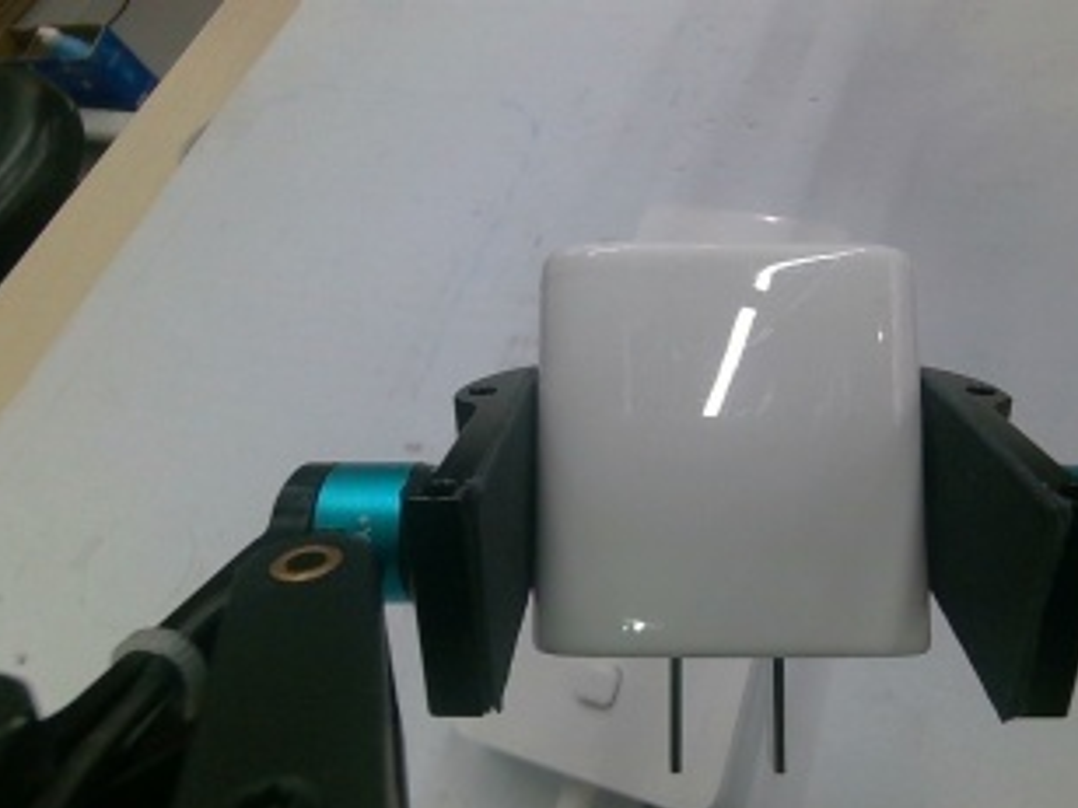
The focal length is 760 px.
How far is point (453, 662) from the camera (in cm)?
8.1
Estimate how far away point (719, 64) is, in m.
0.411
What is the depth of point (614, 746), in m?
0.220
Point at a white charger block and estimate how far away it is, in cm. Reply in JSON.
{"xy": [729, 470], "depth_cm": 9.6}
